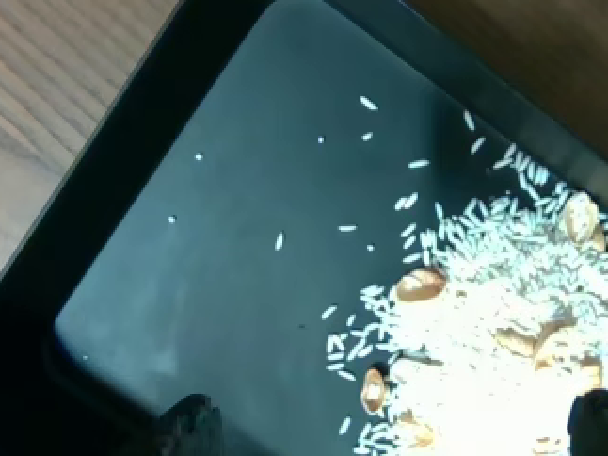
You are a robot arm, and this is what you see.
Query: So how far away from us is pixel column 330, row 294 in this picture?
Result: 0.220m
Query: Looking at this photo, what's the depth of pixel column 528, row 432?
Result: 0.212m
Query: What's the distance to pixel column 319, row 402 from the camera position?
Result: 0.228m
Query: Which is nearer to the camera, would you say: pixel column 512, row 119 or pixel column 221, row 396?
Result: pixel column 512, row 119
